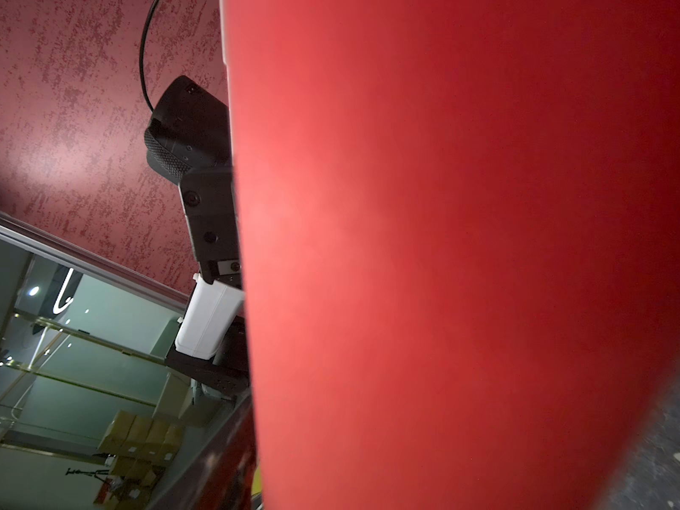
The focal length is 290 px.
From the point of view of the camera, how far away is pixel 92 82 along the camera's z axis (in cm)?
51.0

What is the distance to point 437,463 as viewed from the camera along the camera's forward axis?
0.213 feet

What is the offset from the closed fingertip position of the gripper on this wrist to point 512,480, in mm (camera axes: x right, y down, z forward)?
(37, -1, -31)

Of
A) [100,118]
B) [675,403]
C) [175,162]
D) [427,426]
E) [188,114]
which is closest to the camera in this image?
[427,426]

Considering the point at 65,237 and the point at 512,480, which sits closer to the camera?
the point at 512,480

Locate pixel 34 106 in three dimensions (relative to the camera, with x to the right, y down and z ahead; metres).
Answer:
(-0.544, -0.247, 0.513)

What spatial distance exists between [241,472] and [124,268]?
766mm

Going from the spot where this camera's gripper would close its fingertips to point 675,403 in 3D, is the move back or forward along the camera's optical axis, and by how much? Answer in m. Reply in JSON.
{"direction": "forward", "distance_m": 0.217}

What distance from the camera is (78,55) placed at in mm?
490

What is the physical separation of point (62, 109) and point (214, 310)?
0.516 m

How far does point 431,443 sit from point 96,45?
2.339 ft

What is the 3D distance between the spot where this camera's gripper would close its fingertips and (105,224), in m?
0.743

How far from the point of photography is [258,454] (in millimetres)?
75

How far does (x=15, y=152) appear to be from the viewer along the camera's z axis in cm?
54.1

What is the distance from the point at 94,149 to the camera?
559mm

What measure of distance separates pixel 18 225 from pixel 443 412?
85.9 cm

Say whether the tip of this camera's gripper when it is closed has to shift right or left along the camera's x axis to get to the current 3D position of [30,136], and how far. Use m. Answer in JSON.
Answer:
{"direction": "left", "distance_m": 0.573}

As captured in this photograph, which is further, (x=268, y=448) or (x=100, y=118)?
(x=100, y=118)

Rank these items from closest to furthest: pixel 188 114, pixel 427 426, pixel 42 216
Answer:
pixel 427 426
pixel 188 114
pixel 42 216

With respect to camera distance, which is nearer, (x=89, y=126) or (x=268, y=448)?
(x=268, y=448)

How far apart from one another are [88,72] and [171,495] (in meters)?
0.689

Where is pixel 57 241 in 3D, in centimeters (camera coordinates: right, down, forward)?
(-60.0, -2.7, 61.8)

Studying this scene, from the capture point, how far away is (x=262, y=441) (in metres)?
0.073

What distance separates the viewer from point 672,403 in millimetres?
315

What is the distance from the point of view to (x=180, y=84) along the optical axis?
19.7cm

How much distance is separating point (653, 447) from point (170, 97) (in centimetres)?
56.2

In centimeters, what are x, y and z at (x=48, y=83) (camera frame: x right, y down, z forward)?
(-50.8, -27.9, 50.2)
